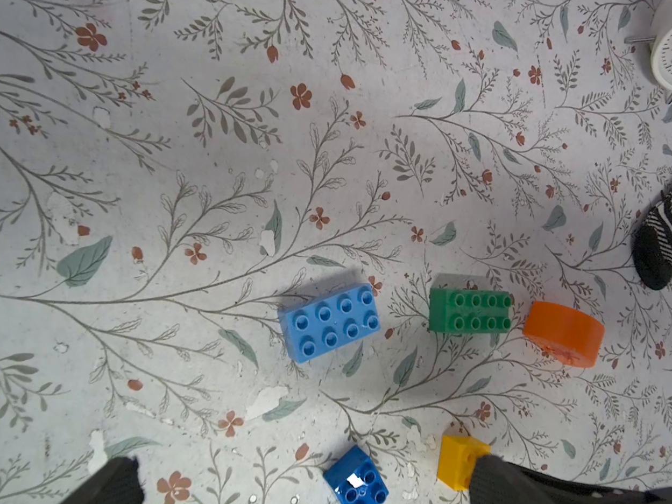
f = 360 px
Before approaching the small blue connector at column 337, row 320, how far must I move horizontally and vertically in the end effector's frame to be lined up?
right: 1.5 cm and down: 4.5 cm
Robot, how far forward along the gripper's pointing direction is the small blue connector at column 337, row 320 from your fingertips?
13.5 cm
